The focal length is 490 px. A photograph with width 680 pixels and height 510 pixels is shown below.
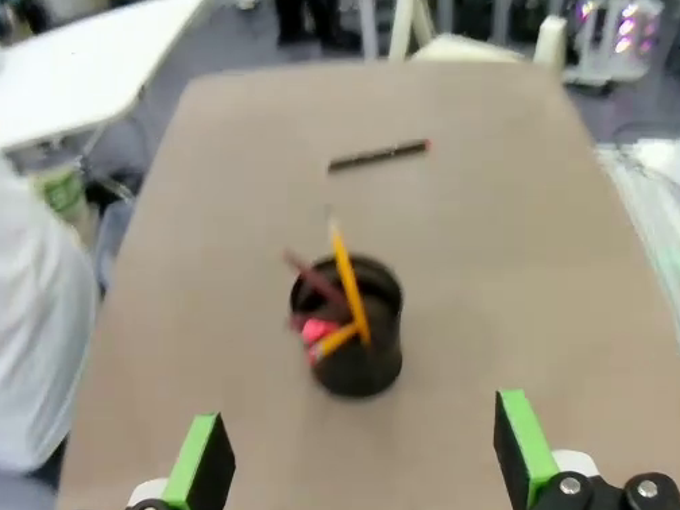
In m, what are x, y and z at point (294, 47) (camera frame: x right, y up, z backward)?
(-0.272, 1.231, -2.730)

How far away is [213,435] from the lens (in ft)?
0.41

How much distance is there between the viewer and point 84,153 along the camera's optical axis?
6.517 ft

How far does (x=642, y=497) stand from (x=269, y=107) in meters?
0.70

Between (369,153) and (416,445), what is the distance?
35.8 centimetres

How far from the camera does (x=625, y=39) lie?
2.25 meters

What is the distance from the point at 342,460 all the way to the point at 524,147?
44.7 centimetres

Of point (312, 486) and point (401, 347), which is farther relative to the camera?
point (401, 347)

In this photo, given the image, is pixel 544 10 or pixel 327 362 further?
pixel 544 10

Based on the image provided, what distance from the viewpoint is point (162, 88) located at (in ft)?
8.60

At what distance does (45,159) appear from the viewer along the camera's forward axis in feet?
8.16

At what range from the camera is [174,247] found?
1.760 feet

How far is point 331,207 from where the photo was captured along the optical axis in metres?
0.55

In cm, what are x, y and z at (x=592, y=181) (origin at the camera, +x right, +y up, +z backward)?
(31.1, 9.4, -54.6)

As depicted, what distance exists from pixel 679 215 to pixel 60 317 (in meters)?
0.91

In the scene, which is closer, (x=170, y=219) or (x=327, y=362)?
(x=327, y=362)

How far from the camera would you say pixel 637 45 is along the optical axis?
2.30 meters

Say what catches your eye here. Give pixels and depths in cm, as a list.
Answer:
- black pen [379, 155]: 59.4 cm
- holder [373, 369]: 36.2 cm
